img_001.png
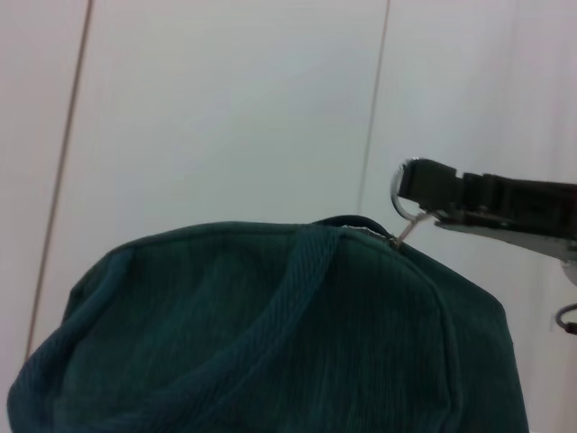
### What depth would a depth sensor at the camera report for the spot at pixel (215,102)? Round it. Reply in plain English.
Roughly 53 centimetres.

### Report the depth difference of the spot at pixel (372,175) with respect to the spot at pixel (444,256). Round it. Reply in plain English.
Estimated -15 centimetres.

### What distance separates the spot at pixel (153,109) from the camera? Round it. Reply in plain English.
Approximately 48 centimetres.

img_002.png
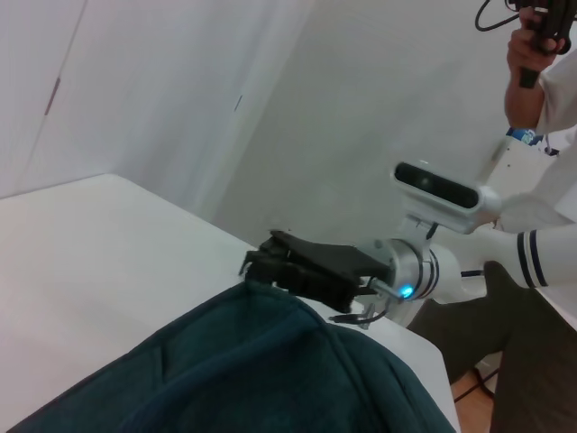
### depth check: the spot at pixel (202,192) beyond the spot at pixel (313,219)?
no

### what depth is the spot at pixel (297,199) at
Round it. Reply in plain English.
That's 174 centimetres.

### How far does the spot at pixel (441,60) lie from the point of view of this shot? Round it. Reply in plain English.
Around 159 centimetres.

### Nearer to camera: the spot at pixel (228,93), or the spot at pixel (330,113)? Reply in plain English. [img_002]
The spot at pixel (228,93) is the nearer one.

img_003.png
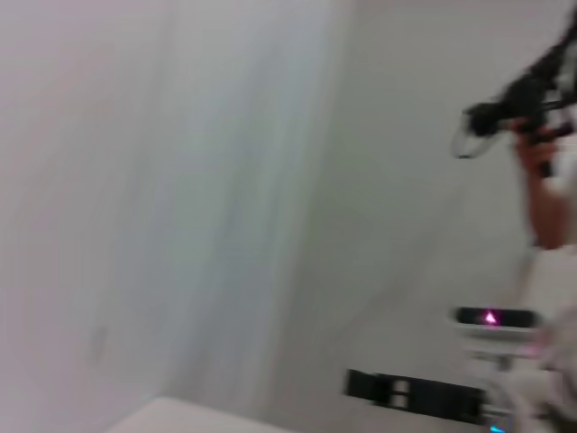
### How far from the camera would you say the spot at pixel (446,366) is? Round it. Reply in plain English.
About 168 centimetres.

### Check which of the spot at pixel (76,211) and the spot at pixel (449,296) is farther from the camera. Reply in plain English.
The spot at pixel (449,296) is farther.

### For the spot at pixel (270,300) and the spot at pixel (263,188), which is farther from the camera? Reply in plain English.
The spot at pixel (270,300).

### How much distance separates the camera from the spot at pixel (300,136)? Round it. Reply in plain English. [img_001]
Roughly 61 centimetres.

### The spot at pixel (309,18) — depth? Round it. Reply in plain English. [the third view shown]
Looks like 130 centimetres.

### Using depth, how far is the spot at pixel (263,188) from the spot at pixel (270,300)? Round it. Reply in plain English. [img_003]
Just about 44 centimetres.

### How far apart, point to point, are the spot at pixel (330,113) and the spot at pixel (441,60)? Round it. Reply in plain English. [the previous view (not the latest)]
~35 centimetres

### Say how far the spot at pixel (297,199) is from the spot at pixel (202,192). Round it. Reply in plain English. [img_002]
They're about 37 centimetres apart.

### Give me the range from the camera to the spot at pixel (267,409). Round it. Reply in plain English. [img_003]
Approximately 176 centimetres.

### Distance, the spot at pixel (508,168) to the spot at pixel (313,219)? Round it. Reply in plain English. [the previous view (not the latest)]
About 62 centimetres apart.

